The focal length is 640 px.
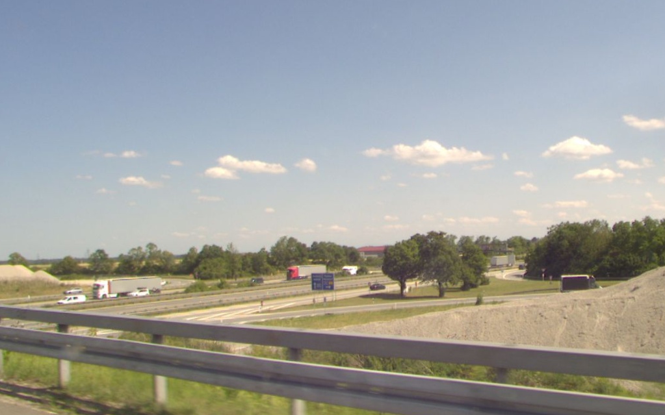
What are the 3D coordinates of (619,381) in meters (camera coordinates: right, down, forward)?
(14.20, 8.24, 29.82)

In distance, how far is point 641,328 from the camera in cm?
3306

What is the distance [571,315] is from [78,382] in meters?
33.7

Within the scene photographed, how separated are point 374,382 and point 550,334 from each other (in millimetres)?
10874

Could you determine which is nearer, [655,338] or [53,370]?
[53,370]

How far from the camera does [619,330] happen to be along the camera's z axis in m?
34.0

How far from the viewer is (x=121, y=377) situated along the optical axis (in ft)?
27.6

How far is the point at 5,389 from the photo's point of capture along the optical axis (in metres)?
8.45

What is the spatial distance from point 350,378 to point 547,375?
1096cm

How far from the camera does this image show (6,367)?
969 centimetres

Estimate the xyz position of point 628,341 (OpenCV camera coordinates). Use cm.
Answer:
(1611, 695, 3291)

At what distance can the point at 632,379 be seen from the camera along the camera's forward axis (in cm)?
2959

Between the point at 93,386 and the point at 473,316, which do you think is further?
the point at 473,316

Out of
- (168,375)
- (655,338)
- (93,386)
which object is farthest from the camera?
(655,338)

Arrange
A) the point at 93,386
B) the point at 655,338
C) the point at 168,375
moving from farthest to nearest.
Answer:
the point at 655,338
the point at 93,386
the point at 168,375

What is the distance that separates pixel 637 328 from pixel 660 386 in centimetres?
516

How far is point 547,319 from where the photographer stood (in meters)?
37.6

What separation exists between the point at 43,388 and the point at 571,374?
2801 cm

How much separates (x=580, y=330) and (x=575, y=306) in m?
2.13

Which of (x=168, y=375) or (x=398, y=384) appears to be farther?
(x=398, y=384)

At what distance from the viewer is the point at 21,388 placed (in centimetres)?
852

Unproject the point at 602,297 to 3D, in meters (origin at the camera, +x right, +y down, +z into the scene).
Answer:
(19.78, 6.34, 44.76)

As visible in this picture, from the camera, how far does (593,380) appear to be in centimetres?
3003
